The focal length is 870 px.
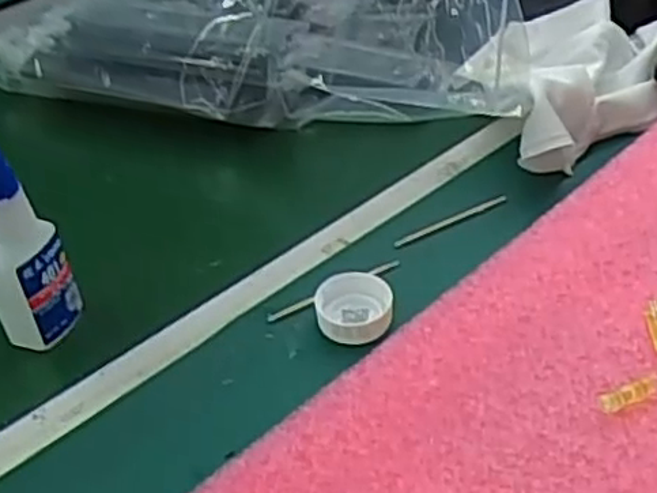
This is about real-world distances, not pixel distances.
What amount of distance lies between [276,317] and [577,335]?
11.9cm

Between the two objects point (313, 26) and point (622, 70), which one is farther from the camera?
point (313, 26)

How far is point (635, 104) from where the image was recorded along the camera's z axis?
1.444 feet

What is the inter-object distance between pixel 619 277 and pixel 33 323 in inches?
9.45

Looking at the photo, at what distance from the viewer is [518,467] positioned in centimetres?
26.8

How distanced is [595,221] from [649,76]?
0.137 meters

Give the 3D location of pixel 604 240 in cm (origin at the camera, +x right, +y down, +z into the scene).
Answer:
(11.0, -0.2, 34.8)

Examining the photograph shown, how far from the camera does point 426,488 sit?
26.4 cm

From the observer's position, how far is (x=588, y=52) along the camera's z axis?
0.456 m

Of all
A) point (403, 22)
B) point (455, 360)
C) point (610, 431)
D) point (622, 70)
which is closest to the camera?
point (610, 431)

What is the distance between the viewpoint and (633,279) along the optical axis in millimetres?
329

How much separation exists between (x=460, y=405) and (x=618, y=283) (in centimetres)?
8.6

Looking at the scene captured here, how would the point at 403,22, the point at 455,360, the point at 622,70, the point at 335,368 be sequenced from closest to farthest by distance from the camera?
the point at 455,360 → the point at 335,368 → the point at 622,70 → the point at 403,22

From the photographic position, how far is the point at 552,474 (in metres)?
0.265

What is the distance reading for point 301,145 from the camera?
50.9 centimetres

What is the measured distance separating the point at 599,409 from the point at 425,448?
2.30 inches

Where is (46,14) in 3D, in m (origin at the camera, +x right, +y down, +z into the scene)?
(-0.185, -0.153, 0.572)

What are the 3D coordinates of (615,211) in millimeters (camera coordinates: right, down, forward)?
(119, -14, 363)

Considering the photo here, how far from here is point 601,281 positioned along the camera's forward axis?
331mm

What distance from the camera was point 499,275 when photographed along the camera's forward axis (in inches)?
13.26

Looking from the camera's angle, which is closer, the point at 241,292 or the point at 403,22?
the point at 241,292

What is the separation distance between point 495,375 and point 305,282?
101 mm

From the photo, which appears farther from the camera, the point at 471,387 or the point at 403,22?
the point at 403,22
